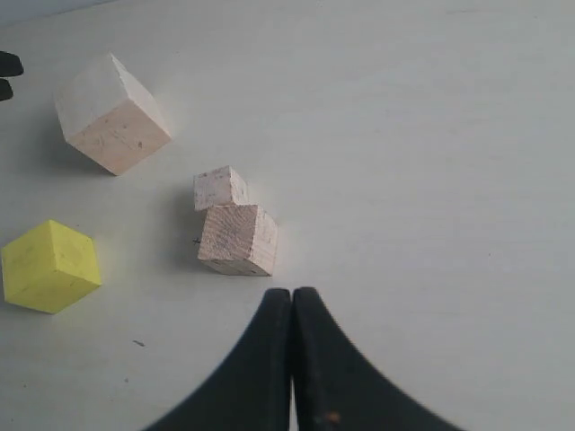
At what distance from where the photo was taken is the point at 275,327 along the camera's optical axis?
3.68 inches

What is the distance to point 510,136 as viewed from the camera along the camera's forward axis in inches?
14.77

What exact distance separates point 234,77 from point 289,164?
0.482 ft

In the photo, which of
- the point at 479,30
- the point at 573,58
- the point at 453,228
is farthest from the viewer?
the point at 479,30

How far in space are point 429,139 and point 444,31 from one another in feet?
0.409

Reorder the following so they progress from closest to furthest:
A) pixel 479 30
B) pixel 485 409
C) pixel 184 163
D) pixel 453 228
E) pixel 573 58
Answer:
1. pixel 485 409
2. pixel 453 228
3. pixel 573 58
4. pixel 479 30
5. pixel 184 163

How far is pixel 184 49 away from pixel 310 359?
54.8 cm

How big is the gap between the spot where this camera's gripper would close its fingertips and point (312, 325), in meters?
0.027

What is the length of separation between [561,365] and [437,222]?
5.05 inches

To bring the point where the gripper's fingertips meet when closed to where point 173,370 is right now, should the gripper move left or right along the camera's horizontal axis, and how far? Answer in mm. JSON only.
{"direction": "left", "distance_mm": 100}

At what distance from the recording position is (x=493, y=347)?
1.034 ft

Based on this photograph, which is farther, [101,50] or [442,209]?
[101,50]

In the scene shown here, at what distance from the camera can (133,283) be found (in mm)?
442

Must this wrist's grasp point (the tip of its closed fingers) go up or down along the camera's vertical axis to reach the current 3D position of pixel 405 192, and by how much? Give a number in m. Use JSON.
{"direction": "up", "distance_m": 0.038}

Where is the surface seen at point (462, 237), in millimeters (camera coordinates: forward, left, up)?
(353, -140, -31)

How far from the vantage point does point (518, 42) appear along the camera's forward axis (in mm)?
411

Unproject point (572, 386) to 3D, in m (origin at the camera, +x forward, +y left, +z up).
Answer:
(0.290, -0.187, -0.123)

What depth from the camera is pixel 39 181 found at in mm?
551

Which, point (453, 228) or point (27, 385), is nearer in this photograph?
point (453, 228)

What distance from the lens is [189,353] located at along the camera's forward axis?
0.392 metres

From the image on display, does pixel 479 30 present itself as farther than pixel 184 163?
No

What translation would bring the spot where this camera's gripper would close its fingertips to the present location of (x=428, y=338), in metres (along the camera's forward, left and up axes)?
(0.211, -0.104, -0.070)

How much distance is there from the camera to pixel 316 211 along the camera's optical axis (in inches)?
16.00

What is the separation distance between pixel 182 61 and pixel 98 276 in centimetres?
27.8

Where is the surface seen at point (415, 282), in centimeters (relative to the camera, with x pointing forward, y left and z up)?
(35.1, -10.2, -6.7)

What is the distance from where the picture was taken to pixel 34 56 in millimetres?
677

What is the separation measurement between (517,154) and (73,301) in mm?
437
